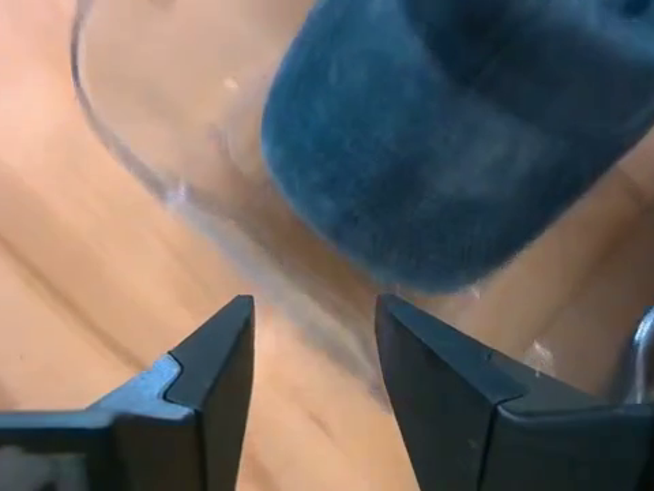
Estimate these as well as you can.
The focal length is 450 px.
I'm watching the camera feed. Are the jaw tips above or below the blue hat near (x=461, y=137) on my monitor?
Below.
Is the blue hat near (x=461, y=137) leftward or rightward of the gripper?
Right.
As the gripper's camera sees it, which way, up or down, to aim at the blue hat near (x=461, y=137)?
Up.
